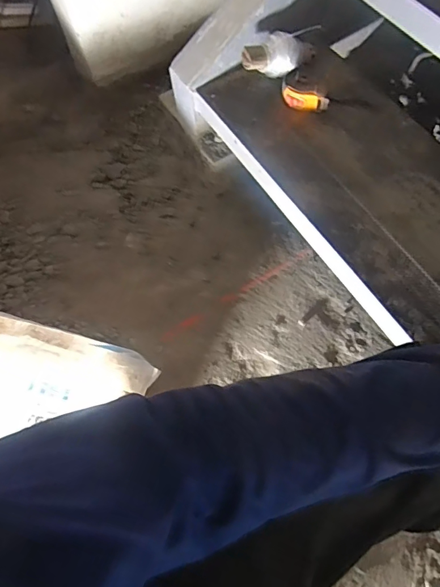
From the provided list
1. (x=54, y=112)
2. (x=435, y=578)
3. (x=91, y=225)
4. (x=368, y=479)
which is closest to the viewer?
(x=368, y=479)

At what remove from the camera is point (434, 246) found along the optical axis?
0.702 m

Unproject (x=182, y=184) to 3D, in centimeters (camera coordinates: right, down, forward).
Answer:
(-9.0, -26.5, 108.6)

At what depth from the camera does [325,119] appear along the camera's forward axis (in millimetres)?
803

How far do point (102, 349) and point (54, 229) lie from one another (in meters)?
0.379

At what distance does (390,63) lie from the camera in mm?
1158

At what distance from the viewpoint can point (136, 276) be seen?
0.964 metres

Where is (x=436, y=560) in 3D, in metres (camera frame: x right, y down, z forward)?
(0.336, 0.412, 0.693)

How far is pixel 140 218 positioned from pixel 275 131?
391 millimetres

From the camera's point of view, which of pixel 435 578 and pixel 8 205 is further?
pixel 8 205

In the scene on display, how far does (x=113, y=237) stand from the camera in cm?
101.7

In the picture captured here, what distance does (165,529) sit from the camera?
0.823 feet

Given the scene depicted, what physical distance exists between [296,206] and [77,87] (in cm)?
78.6

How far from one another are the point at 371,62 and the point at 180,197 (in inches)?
24.57

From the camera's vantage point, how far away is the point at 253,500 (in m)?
0.294

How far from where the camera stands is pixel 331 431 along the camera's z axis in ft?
0.912

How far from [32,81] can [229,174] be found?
65.4 centimetres

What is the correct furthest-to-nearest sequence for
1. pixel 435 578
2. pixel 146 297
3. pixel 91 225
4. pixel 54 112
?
pixel 54 112 > pixel 91 225 > pixel 146 297 > pixel 435 578

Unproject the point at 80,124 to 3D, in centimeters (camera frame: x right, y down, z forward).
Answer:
(-36.4, -44.1, 116.6)

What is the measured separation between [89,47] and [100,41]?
32 millimetres

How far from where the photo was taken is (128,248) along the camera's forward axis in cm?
100.3

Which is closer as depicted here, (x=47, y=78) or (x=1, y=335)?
(x=1, y=335)
